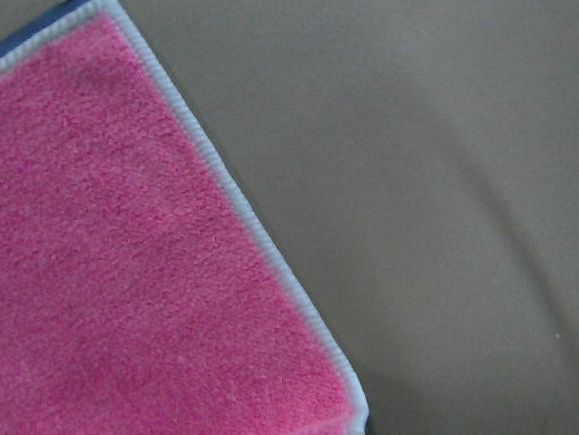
Prompt: Estimate the distance from the camera to the surface at (474, 400).
Response: It's about 0.20 m away.

Prompt: distance from camera to the surface at (219, 160)?
Response: Somewhere near 0.20 m.

Prompt: In this picture, how far from the camera is the surface at (334, 84)?
Response: Close to 0.19 m.

Prompt: What's the distance from my viewpoint to the surface at (116, 2)?
Response: 0.20 m, roughly.

